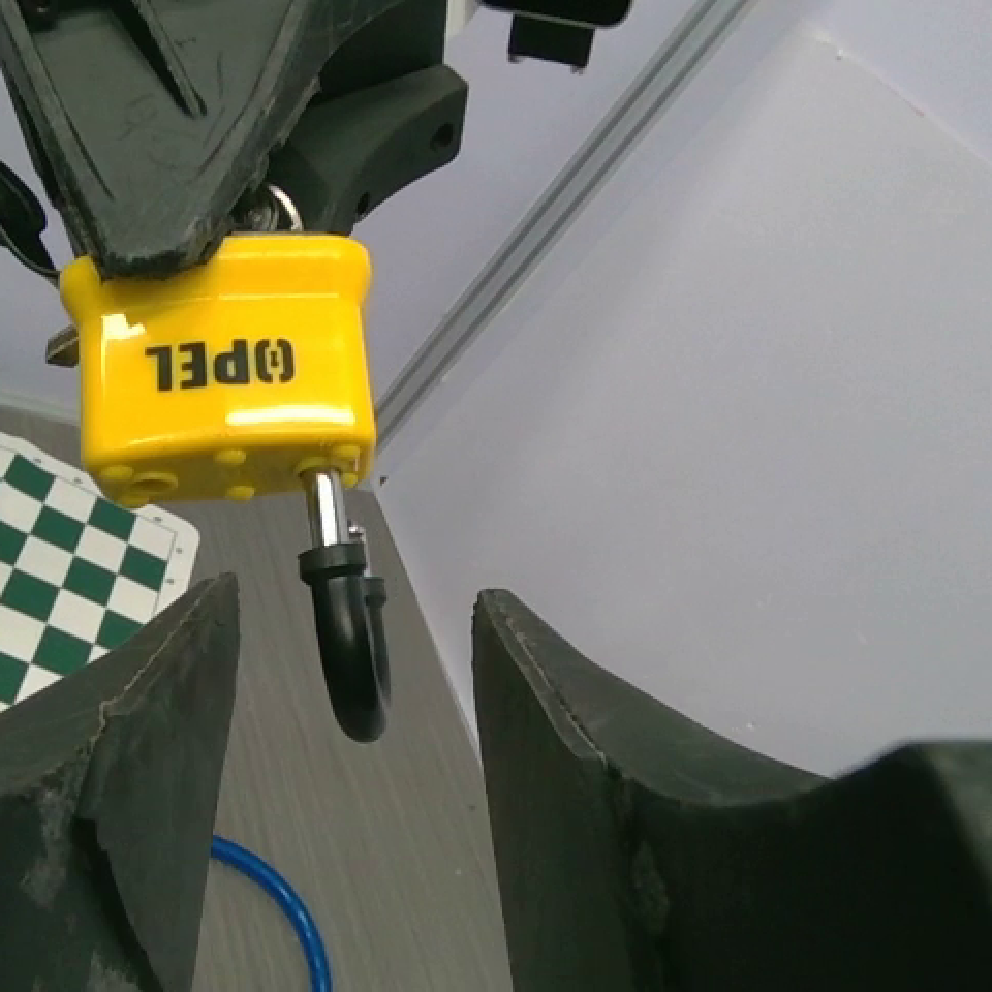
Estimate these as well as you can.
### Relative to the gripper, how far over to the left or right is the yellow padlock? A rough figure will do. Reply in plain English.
2 cm to the left, more or less.

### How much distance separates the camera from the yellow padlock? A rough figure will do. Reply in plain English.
Depth: 13 cm.

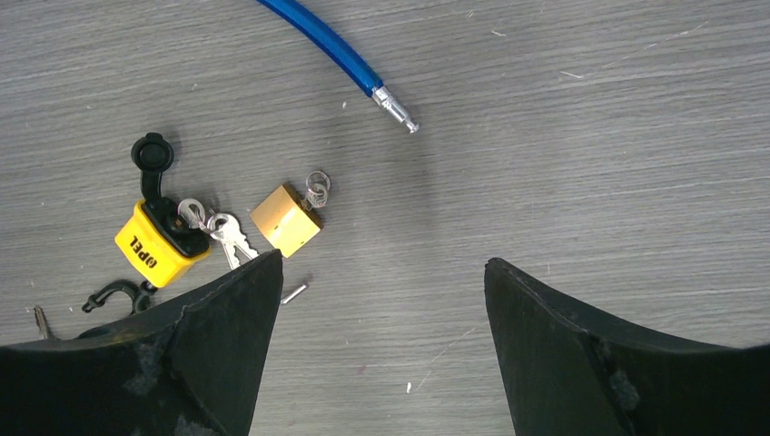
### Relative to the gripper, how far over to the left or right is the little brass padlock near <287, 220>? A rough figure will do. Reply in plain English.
6 cm to the left, more or less.

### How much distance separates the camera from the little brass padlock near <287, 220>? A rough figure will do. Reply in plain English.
Depth: 24 cm.

